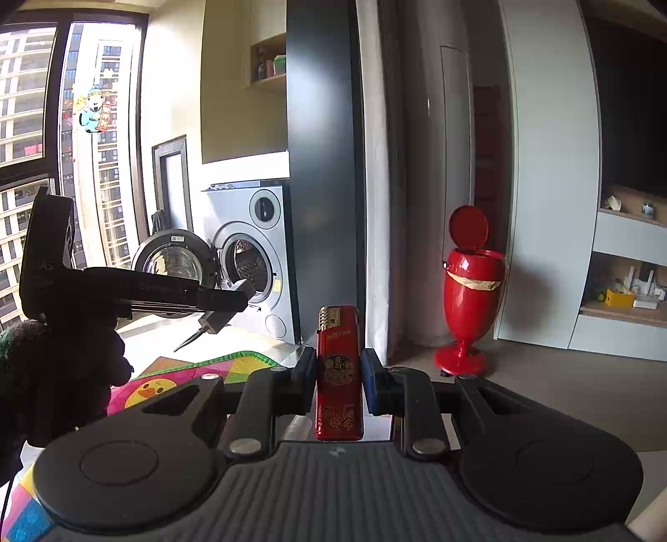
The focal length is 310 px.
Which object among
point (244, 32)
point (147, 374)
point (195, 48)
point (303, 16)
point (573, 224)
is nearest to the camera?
point (147, 374)

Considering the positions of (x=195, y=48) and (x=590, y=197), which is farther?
(x=195, y=48)

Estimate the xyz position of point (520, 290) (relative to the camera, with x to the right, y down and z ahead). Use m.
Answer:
(0.921, 0.048, 1.385)

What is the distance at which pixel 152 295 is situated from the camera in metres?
0.174

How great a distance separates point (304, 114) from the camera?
1.151 m

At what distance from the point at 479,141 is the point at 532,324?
102.3cm

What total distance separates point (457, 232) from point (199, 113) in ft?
4.972

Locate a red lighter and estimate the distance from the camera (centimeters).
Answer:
(339, 375), 12.0 centimeters

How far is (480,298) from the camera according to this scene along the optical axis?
1.085 meters

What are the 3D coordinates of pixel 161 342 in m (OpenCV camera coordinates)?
(-1.066, 0.369, 1.638)

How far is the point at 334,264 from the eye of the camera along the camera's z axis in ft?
4.364

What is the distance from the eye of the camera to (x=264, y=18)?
140.6cm

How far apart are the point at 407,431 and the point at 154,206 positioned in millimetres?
2320

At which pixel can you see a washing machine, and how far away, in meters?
[250,267], 1.686 meters

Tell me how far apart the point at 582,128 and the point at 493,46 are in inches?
24.55

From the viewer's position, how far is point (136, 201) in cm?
191.0

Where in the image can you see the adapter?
(215, 320)

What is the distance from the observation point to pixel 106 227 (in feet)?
6.179

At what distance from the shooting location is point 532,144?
1.138m

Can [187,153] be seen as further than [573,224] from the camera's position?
Yes
